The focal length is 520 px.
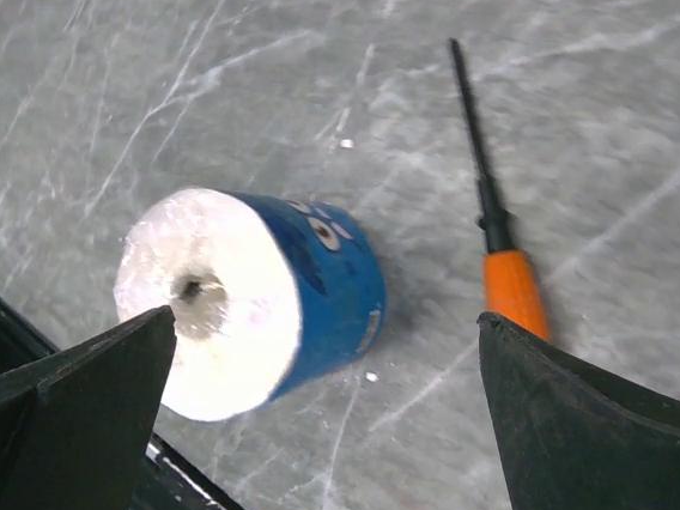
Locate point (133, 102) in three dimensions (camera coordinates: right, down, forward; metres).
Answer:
(-0.162, -0.120, 0.406)

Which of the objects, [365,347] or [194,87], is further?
[194,87]

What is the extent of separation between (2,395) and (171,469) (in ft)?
1.119

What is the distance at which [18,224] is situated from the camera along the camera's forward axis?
0.477 meters

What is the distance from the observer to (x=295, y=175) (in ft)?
1.109

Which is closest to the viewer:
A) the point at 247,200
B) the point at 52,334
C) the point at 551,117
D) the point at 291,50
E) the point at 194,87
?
the point at 247,200

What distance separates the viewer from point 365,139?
315 millimetres

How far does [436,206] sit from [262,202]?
0.340ft

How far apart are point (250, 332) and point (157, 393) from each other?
93mm

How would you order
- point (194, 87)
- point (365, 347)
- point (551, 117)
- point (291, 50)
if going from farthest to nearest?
point (194, 87) → point (291, 50) → point (365, 347) → point (551, 117)

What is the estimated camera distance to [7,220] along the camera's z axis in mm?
483

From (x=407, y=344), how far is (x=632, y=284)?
0.398 ft

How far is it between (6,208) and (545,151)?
1.548ft

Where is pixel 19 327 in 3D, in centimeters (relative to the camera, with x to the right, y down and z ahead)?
(-29.2, 6.6, 47.0)

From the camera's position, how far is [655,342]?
0.804ft

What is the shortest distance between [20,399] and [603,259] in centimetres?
25.2

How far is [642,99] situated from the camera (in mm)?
247

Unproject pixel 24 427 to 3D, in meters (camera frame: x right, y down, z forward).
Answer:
(-0.050, 0.027, 0.081)

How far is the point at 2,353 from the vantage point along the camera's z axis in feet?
1.547

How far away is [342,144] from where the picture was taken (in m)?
0.322

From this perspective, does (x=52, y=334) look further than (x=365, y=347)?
Yes

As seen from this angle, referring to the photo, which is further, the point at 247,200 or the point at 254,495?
the point at 254,495

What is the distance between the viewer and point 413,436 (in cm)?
30.1
